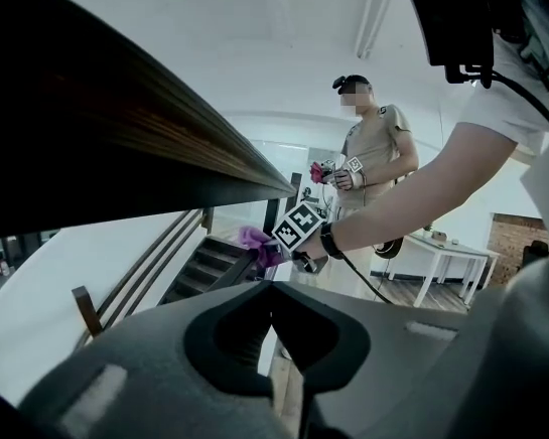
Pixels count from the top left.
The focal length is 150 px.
[INFO] camera range to point (x=262, y=178): 0.22 m
[INFO] front-most of point (x=276, y=77), point (x=251, y=211): Point (x=276, y=77)
[INFO] depth reading for point (x=334, y=74): 1.60 m
